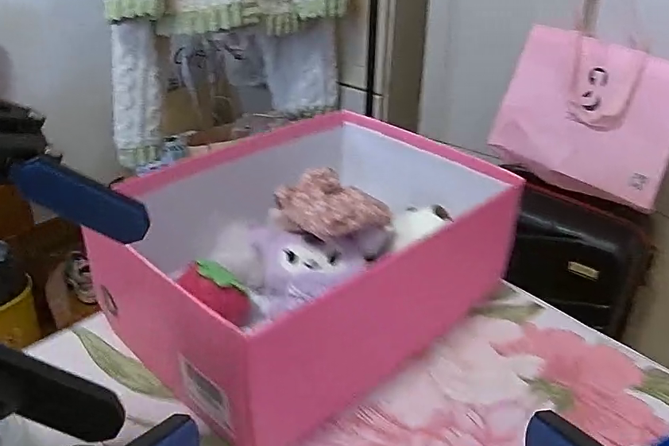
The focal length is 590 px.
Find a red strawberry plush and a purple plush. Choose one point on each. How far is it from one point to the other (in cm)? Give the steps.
Red strawberry plush: pixel (214, 286), depth: about 43.8 cm
Purple plush: pixel (289, 258), depth: about 44.5 cm
Gap in the image plane: about 6.1 cm
Depth gap = 44.5 - 43.8 = 0.7 cm
Straight-line distance = sqrt(gap in the image plane^2 + depth gap^2) = sqrt(6.1^2 + 0.7^2) = 6.1 cm
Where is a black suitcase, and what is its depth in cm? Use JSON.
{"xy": [575, 266], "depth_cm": 93.9}
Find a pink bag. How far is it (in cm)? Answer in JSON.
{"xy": [591, 123], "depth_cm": 91.4}
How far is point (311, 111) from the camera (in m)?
1.477
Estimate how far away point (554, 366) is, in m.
0.440
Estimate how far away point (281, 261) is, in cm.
44.1
